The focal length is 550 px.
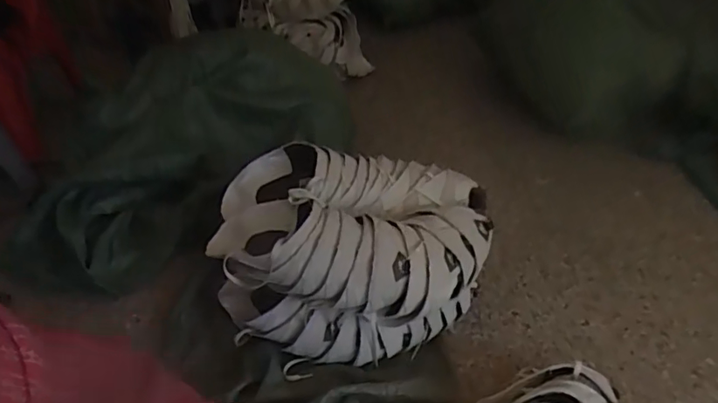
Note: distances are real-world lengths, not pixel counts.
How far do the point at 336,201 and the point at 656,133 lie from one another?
1.10m

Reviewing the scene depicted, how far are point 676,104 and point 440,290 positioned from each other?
114.2 cm

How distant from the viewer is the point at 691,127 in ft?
5.15

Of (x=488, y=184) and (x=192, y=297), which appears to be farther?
(x=488, y=184)

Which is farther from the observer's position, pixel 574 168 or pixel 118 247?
pixel 574 168

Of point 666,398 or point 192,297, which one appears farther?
point 192,297

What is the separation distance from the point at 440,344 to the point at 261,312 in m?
0.33

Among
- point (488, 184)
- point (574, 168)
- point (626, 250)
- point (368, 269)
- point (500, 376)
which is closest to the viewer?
point (368, 269)

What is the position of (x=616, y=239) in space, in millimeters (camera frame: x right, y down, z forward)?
(606, 89, 1303)

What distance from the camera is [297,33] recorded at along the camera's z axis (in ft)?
5.94

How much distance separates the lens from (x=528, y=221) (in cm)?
132.5

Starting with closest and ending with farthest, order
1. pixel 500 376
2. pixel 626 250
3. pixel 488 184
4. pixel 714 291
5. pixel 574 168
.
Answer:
pixel 500 376, pixel 714 291, pixel 626 250, pixel 488 184, pixel 574 168

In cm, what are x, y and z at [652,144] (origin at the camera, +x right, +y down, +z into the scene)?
(84.1, -16.4, 158.9)

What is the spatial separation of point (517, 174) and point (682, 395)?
2.342 ft

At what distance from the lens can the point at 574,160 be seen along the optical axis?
63.67 inches

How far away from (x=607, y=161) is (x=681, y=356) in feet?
2.38

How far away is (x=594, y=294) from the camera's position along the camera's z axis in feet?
3.74

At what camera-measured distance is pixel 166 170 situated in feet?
4.09

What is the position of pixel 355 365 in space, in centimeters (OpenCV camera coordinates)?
(-0.7, 28.6, 96.1)

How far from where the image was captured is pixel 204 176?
1.23 meters

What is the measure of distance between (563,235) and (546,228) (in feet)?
0.14

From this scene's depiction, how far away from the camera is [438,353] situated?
98.6 centimetres

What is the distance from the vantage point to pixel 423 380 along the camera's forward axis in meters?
0.90
